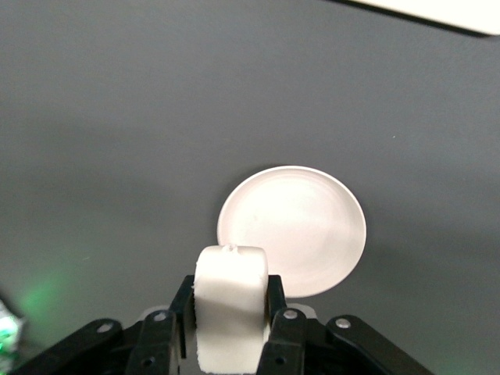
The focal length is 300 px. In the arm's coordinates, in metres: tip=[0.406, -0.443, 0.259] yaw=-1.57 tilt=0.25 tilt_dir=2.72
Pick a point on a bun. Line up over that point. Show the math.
Bun: at (231, 308)
Going straight down, the gripper lands at: (233, 305)
Error right in the image ≈ 0.003 m
Error up in the image ≈ 0.016 m
Image right, in the arm's axes = (cos(yaw), sin(yaw)) = (cos(-1.57), sin(-1.57)) = (0.001, -1.000)
Image up, in the arm's axes = (-sin(yaw), cos(yaw)) = (1.000, 0.001)
Move = error right * image right + error up * image up = 0.003 * (0.001, -1.000) + 0.016 * (1.000, 0.001) = (0.016, -0.003) m
New position = tip + move = (0.406, -0.443) + (0.016, -0.003) = (0.422, -0.446) m
Distance to move = sqrt(0.016^2 + (-0.003)^2) = 0.016 m
Lined up to begin with (within 0.02 m)? 0.016 < 0.02, so yes
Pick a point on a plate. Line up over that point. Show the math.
Plate: at (297, 226)
Going straight down, the gripper lands at: (233, 305)
Error right in the image ≈ 0.045 m
Error up in the image ≈ -0.070 m (measured parallel to the ground, though from here the point appears above the landing spot)
Image right, in the arm's axes = (cos(yaw), sin(yaw)) = (cos(-1.57), sin(-1.57)) = (0.001, -1.000)
Image up, in the arm's axes = (-sin(yaw), cos(yaw)) = (1.000, 0.001)
Move = error right * image right + error up * image up = 0.045 * (0.001, -1.000) + (-0.070) * (1.000, 0.001) = (-0.070, -0.045) m
New position = tip + move = (0.406, -0.443) + (-0.070, -0.045) = (0.336, -0.488) m
Distance to move = sqrt((-0.070)^2 + (-0.045)^2) = 0.083 m
Lined up to begin with (within 0.02 m)? 0.083 >= 0.02, so no
